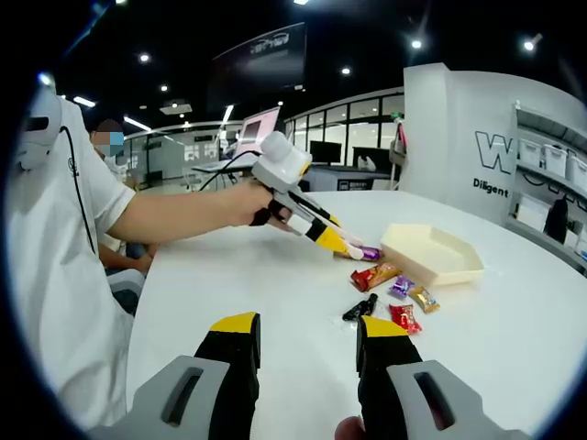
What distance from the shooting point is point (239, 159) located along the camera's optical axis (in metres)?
0.783

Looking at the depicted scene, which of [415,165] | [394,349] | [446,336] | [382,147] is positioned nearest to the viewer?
[394,349]

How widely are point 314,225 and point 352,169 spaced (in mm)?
2505

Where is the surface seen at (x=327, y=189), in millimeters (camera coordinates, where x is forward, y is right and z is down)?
(2433, 287, -517)

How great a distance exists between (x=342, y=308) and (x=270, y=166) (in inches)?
8.06

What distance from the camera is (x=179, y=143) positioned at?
4.157 m

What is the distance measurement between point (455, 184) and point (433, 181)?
0.319 m

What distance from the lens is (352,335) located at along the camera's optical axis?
0.543 feet

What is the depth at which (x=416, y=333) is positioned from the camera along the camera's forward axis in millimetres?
158

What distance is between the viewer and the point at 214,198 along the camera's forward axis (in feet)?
0.874

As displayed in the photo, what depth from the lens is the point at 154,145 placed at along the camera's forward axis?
12.667ft

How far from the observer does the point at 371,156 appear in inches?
109.86

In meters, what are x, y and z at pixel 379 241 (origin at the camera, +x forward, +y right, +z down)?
(0.375, 0.150, 0.024)

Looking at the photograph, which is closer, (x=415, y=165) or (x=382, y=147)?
(x=415, y=165)

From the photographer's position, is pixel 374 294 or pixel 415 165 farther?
pixel 415 165

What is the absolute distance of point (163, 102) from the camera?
3.006 meters

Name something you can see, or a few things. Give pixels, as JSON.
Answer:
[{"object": "white shirt", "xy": [55, 266]}]

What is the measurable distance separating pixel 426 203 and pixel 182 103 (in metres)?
5.504
